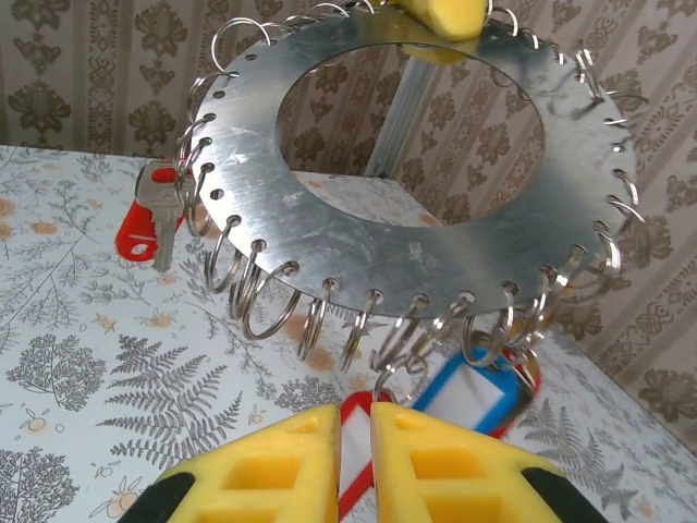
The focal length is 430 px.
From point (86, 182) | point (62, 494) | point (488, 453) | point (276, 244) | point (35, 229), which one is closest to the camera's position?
point (488, 453)

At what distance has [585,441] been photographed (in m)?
0.438

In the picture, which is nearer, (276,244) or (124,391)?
(276,244)

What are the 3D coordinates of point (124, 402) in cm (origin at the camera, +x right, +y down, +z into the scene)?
(-16.4, 10.2, 30.5)

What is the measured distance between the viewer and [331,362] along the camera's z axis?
40.8cm

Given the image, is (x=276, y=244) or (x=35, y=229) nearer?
(x=276, y=244)

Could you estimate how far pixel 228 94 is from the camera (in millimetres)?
144

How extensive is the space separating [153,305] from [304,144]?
518mm

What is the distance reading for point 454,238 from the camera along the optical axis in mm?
113

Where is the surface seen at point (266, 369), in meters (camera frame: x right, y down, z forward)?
(-0.075, 0.095, 0.374)

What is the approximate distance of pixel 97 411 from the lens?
0.293m

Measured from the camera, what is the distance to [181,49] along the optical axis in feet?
2.018

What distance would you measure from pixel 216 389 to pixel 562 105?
1.016 feet

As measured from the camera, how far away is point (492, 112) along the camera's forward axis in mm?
726

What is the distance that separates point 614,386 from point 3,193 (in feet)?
2.445

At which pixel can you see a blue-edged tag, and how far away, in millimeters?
[479, 398], 122 millimeters

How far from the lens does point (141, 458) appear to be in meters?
0.279

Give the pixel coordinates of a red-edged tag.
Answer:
(354, 447)

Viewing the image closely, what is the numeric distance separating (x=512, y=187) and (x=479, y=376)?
643mm
